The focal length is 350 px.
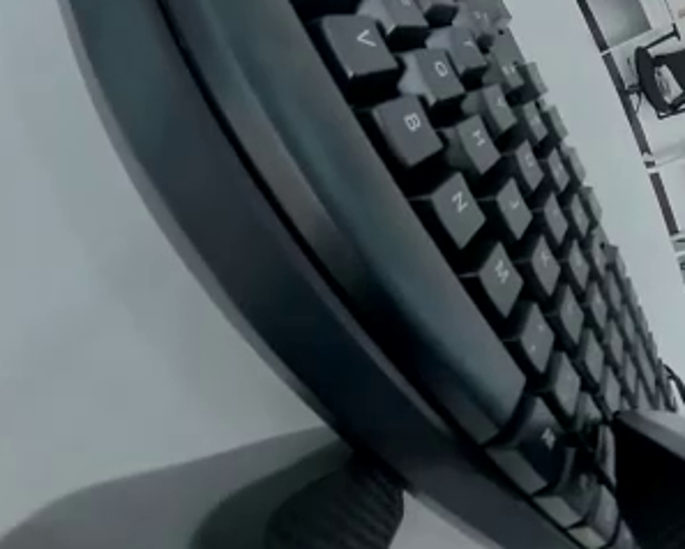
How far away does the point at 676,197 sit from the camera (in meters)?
2.03

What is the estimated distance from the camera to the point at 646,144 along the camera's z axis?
2.02m

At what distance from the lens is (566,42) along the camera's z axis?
23.6 cm

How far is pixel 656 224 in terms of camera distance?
292mm

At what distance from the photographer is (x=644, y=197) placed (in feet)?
0.92
